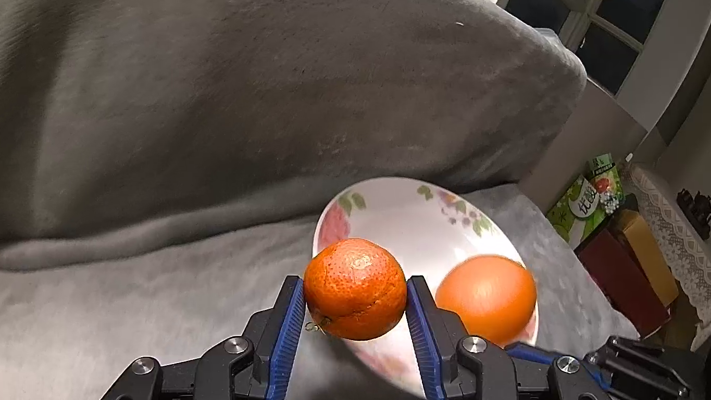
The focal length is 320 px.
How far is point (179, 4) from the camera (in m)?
0.098
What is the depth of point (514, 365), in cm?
6.6
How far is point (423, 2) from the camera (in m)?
0.157
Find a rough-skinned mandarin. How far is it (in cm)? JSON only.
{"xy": [355, 296], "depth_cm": 10.3}
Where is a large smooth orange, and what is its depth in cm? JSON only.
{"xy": [487, 299], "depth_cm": 16.8}
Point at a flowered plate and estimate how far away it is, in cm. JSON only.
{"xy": [388, 205], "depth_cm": 25.4}
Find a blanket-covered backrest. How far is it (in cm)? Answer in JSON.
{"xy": [206, 64], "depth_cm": 12.2}
